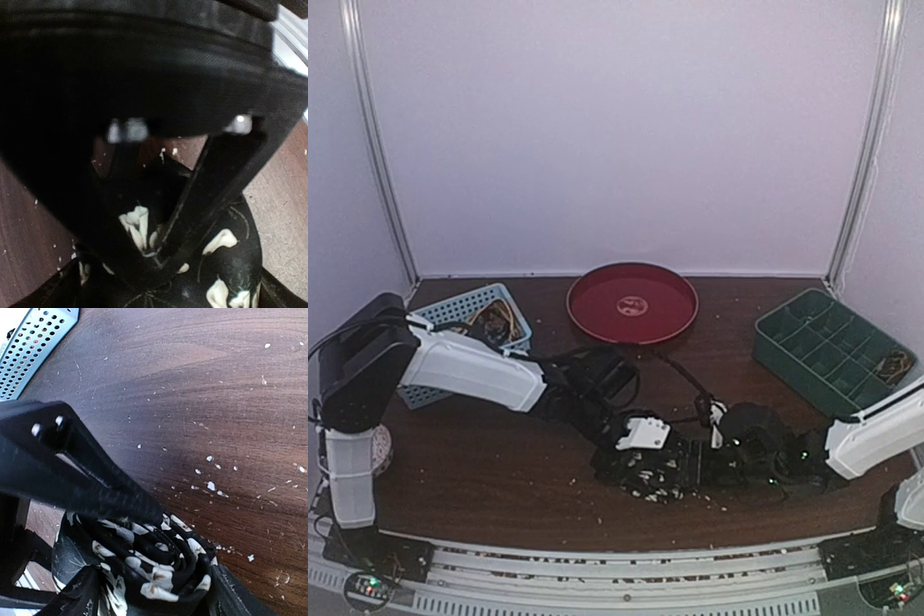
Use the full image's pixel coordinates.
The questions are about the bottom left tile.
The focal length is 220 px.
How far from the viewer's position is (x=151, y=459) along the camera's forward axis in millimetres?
146

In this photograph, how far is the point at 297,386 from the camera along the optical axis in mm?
93

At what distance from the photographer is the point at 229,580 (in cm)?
7.5

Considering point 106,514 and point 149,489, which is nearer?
point 106,514

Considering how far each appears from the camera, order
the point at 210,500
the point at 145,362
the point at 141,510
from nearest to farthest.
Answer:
1. the point at 141,510
2. the point at 210,500
3. the point at 145,362

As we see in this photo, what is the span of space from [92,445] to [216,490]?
69 millimetres

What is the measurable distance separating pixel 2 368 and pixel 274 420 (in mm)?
442

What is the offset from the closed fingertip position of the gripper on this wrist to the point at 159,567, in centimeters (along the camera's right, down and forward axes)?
(0.2, -1.4, -1.5)

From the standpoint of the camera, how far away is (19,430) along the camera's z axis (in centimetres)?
6.8

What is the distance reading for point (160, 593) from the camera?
0.070 m

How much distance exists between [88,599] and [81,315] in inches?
14.89

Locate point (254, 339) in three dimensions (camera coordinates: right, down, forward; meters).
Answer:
(0.063, -0.076, 0.112)

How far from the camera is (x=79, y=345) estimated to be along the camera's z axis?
10.25 inches

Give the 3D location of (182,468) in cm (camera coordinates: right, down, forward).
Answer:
(1.7, 0.4, 13.0)

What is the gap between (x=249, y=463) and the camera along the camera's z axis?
0.346 ft

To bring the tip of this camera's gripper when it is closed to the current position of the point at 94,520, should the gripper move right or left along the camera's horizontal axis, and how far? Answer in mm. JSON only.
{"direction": "left", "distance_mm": 25}

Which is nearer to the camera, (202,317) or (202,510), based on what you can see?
(202,510)

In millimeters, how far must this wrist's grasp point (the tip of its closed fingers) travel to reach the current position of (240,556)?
45

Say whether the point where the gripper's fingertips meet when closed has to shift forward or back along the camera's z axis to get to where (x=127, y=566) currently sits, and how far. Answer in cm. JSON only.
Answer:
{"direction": "back", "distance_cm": 1.8}

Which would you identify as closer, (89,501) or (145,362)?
(89,501)

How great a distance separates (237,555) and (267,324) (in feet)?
0.456

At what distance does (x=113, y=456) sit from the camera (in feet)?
0.558

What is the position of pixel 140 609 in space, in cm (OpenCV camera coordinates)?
(-0.5, 5.6, 7.0)

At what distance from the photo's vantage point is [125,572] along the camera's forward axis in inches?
2.88

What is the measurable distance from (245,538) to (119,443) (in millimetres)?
113

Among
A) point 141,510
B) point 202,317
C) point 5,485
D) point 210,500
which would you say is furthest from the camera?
point 202,317

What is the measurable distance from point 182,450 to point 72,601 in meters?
0.100
